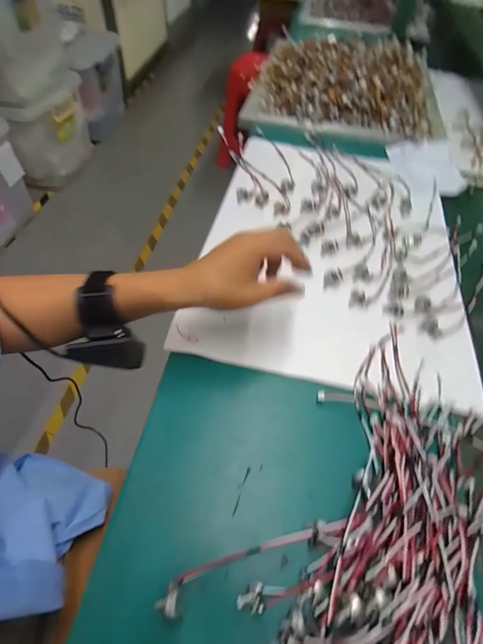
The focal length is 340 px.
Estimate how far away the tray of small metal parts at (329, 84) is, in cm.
76.5
